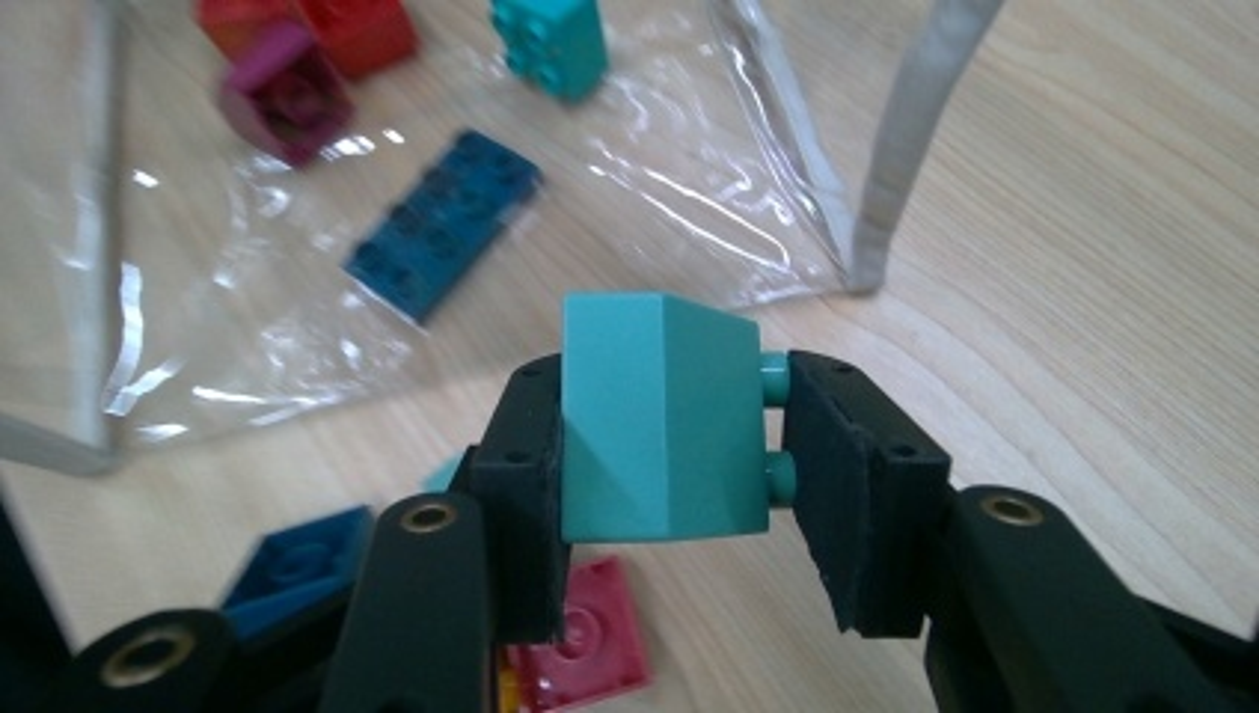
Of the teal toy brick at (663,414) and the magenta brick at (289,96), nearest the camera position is the teal toy brick.
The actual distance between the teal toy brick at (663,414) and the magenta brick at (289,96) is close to 8 in.
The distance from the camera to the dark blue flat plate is 8 in.
